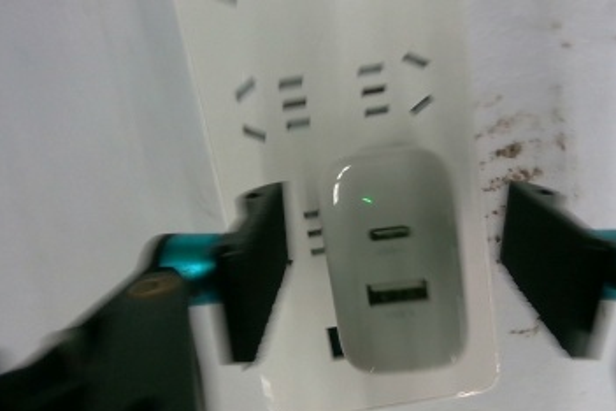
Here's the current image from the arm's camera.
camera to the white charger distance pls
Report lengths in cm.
Around 11.9 cm.
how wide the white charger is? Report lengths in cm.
Around 4.1 cm.
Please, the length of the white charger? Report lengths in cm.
Around 7.3 cm.
